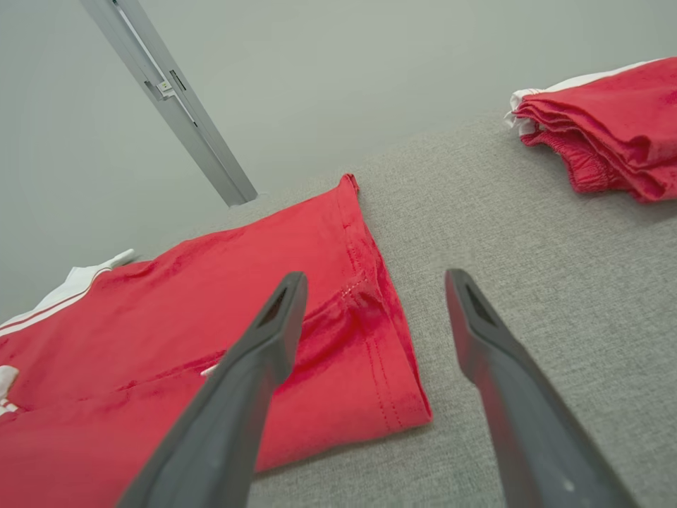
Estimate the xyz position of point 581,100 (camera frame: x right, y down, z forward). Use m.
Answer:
(0.158, -0.100, 0.213)

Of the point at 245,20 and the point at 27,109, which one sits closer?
the point at 245,20

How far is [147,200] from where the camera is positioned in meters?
0.74

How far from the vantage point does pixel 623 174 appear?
0.18m

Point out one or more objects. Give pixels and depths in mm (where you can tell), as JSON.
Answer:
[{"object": "garment", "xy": [250, 310]}, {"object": "metal rail", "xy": [171, 99], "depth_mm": 627}]

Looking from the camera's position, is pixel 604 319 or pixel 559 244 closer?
pixel 604 319

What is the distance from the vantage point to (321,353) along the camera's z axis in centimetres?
18.5

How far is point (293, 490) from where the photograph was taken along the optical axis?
0.16 m

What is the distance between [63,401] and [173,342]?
0.09 meters

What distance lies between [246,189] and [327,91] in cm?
25.9

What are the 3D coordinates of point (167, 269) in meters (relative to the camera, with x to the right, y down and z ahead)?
(-0.158, 0.014, 0.332)

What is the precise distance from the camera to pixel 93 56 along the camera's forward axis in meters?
0.58

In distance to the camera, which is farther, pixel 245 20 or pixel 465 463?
pixel 245 20

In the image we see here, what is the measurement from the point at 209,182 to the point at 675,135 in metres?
0.72

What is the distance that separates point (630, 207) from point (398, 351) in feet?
0.54

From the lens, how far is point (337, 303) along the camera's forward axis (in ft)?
0.59

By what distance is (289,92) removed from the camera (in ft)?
2.06

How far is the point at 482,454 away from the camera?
0.459 ft
